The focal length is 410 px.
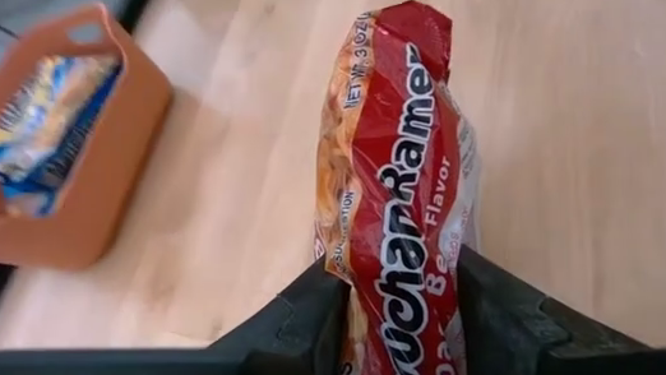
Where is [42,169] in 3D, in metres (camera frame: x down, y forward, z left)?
(-0.012, 0.296, 0.198)

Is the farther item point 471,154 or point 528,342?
point 471,154

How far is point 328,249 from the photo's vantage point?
3.45 inches

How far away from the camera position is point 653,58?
183 millimetres

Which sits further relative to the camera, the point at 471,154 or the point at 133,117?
the point at 133,117

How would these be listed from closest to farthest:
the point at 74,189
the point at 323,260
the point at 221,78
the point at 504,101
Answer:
1. the point at 323,260
2. the point at 504,101
3. the point at 74,189
4. the point at 221,78

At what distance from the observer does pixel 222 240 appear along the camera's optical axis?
26.8 cm

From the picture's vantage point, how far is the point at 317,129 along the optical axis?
0.889ft

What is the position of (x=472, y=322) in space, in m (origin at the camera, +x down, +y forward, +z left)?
(0.028, 0.083, -0.029)

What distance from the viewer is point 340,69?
0.327 feet

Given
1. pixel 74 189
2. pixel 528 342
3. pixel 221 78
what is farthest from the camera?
pixel 221 78

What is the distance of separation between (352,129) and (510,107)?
15.2 cm

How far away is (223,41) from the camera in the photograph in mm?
376

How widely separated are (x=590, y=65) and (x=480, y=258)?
0.528ft

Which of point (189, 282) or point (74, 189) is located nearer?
point (189, 282)

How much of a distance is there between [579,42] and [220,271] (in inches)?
9.44

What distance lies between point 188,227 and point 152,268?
0.037 meters

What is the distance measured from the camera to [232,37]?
372 millimetres

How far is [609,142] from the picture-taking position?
0.580 feet

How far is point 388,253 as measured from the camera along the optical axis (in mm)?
78

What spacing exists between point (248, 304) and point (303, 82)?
157 millimetres

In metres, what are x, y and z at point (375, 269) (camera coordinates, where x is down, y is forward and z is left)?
(0.016, 0.078, -0.008)
